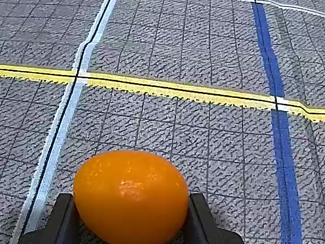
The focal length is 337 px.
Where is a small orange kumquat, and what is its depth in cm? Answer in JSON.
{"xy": [131, 201], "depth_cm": 9.9}
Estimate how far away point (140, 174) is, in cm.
10.3
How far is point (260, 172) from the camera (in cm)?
13.7
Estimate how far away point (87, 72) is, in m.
0.177
